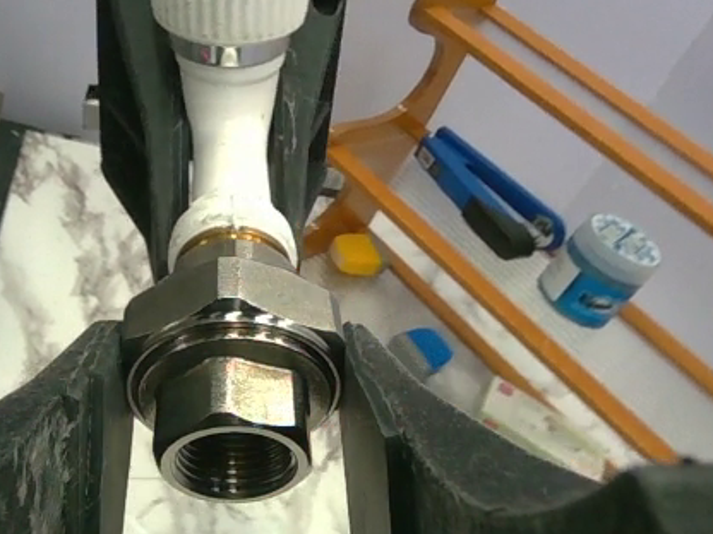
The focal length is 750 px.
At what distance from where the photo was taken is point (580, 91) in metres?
0.611

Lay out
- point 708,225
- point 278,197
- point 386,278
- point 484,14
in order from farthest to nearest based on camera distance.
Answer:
1. point 386,278
2. point 484,14
3. point 708,225
4. point 278,197

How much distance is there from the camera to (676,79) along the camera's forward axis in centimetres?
92.6

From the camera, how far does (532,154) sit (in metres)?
0.988

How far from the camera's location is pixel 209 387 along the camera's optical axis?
0.344ft

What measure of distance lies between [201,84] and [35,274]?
504 millimetres

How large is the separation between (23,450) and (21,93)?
78.9cm

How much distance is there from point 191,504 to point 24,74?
78.6 cm

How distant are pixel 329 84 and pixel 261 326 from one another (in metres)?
0.114

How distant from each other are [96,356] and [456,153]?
58.9 centimetres

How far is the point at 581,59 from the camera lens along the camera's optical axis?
2.924 ft

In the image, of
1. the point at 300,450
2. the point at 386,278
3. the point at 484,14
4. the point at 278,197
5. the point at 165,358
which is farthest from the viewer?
the point at 386,278

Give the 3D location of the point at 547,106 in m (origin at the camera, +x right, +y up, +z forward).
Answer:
(0.135, 0.115, 0.550)

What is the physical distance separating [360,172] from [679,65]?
498 mm

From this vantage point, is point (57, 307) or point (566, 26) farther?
point (566, 26)

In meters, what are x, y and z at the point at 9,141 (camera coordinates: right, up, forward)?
(-0.355, 0.129, 0.718)

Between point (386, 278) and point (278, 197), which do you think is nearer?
point (278, 197)

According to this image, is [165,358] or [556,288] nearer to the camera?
[165,358]

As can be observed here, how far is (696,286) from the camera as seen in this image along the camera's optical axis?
33.77 inches

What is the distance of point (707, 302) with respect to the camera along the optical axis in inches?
33.19

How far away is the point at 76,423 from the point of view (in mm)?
94

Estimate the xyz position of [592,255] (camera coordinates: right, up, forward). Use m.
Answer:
(0.174, 0.009, 0.584)

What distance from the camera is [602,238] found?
22.97 inches
